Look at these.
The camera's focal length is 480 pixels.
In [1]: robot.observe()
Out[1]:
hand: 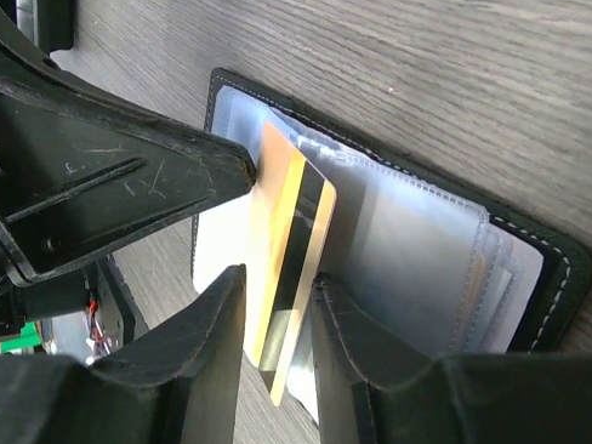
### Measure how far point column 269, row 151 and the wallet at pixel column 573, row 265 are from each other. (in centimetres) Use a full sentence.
Point column 269, row 151 and the wallet at pixel column 573, row 265 sit about 10.0 cm from each other.

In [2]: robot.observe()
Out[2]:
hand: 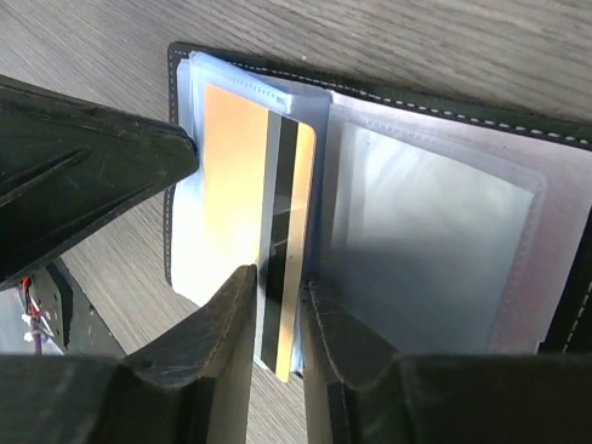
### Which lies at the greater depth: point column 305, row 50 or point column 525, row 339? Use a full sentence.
Comparing how far point column 305, row 50 and point column 525, row 339 are from the camera, the farther is point column 305, row 50.

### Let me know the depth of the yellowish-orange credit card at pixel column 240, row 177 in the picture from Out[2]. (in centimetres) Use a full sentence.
From where the picture was taken, the yellowish-orange credit card at pixel column 240, row 177 in the picture from Out[2] is about 15.1 cm away.

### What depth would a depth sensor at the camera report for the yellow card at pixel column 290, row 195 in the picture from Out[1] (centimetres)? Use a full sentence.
The photo places the yellow card at pixel column 290, row 195 in the picture from Out[1] at a depth of 15.1 cm.

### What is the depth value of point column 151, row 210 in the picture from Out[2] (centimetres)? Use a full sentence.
Seen from the camera, point column 151, row 210 in the picture from Out[2] lies at a depth of 22.7 cm.

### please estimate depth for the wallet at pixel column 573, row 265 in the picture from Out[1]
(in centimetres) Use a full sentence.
In camera coordinates, the wallet at pixel column 573, row 265 in the picture from Out[1] has a depth of 8.9 cm.

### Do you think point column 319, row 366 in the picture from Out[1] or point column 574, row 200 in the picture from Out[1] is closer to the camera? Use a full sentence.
Between point column 319, row 366 in the picture from Out[1] and point column 574, row 200 in the picture from Out[1], the one closer to the camera is point column 574, row 200 in the picture from Out[1].

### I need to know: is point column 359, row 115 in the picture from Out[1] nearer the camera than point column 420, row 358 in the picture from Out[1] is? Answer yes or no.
no

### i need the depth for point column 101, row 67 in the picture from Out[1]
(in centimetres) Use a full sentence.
From where the picture was taken, point column 101, row 67 in the picture from Out[1] is about 34.8 cm away.

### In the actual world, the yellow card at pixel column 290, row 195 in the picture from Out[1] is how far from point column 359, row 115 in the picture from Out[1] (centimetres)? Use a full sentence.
The yellow card at pixel column 290, row 195 in the picture from Out[1] and point column 359, row 115 in the picture from Out[1] sit about 3.4 cm from each other.

